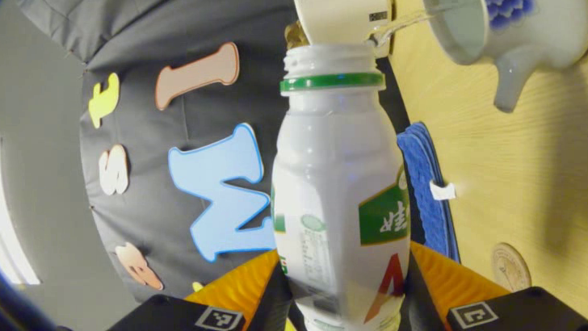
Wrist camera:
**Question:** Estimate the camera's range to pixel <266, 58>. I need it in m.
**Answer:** about 0.590 meters

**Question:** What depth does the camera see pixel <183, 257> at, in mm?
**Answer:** about 761 millimeters

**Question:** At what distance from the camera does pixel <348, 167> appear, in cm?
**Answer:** about 8.4 centimeters

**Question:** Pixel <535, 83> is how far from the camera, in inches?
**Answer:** about 4.2 inches

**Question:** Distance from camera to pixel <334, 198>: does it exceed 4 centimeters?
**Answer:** yes

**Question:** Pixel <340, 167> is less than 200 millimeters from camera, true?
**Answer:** yes

